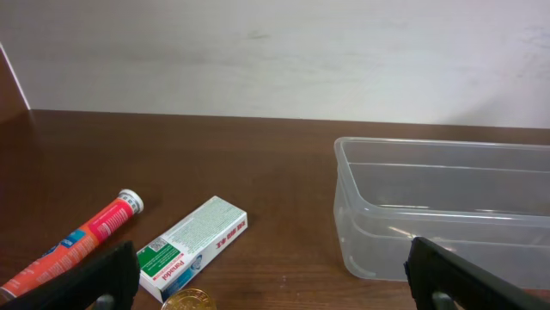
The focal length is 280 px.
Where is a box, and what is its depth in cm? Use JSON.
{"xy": [178, 254], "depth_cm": 26.8}
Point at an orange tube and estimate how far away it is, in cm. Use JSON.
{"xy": [75, 246], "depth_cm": 27.6}
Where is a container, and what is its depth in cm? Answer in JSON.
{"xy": [457, 193], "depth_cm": 36.5}
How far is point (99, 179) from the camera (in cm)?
41.6
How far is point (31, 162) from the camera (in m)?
0.453
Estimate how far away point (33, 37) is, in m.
0.563
